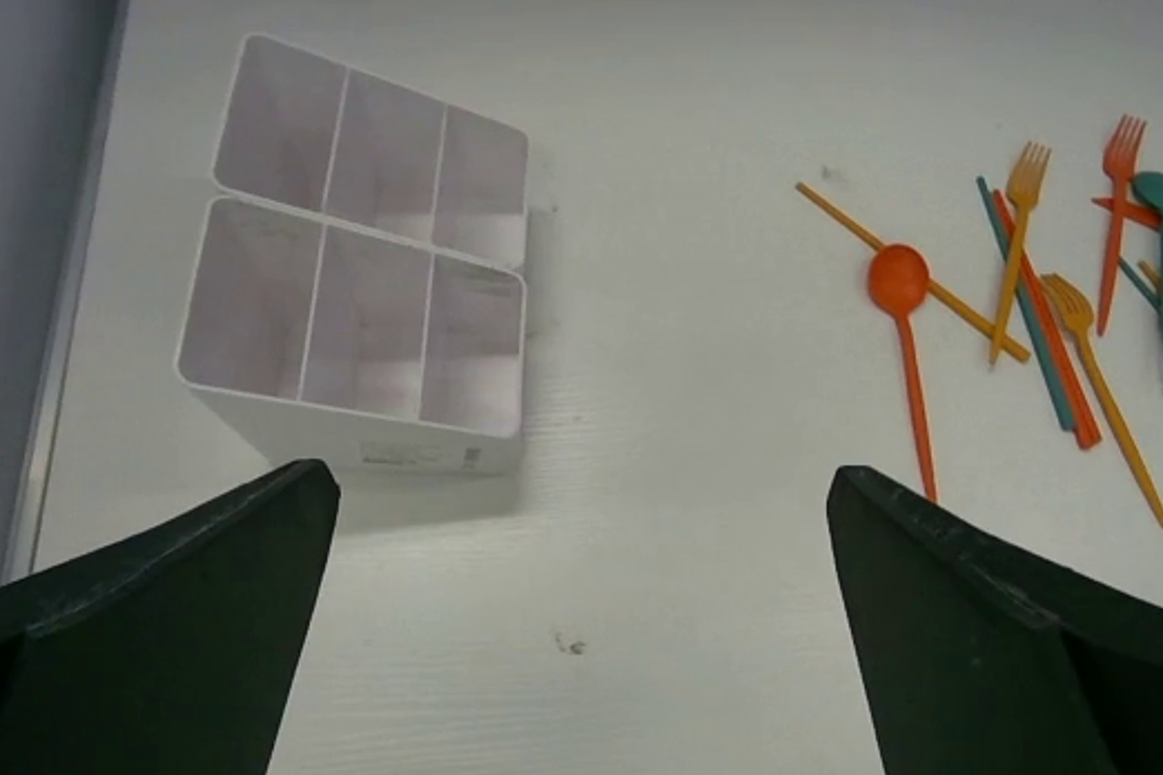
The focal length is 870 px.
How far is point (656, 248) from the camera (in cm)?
56.3
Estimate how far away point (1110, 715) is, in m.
0.066
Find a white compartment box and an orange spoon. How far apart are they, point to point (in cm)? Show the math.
White compartment box: at (350, 346), depth ≈ 48.6 cm
Orange spoon: at (896, 268), depth ≈ 55.1 cm
Difference across the image ≈ 33.0 cm
Depth difference = 55.1 - 48.6 = 6.5 cm
Straight-line distance = sqrt(difference across the image^2 + depth difference^2) = sqrt(33.0^2 + 6.5^2) = 33.6 cm
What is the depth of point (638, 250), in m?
0.561
